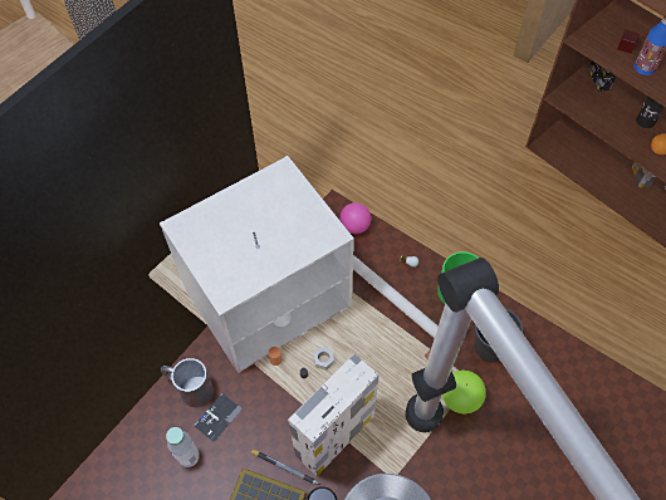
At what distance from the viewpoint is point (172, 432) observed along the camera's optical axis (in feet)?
4.297

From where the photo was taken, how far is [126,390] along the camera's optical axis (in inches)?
77.62

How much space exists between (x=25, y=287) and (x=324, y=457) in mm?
651

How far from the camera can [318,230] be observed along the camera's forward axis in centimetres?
136.6

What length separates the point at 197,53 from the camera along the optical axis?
1467 mm

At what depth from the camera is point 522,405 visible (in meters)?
1.473

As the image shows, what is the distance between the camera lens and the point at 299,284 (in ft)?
4.782

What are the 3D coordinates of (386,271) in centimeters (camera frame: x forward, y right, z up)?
(163.1, 11.7, -4.9)

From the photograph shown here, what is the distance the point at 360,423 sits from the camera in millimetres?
1403

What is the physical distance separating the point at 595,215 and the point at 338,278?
139.8cm

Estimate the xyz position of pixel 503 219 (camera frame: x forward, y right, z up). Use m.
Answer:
(2.537, 0.576, 0.104)

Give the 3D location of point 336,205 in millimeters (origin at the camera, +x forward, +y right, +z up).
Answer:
(1723, 7, 103)

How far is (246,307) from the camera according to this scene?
4.701 feet

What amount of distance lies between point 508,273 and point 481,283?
152.3 cm

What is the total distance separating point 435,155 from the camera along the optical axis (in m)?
2.681
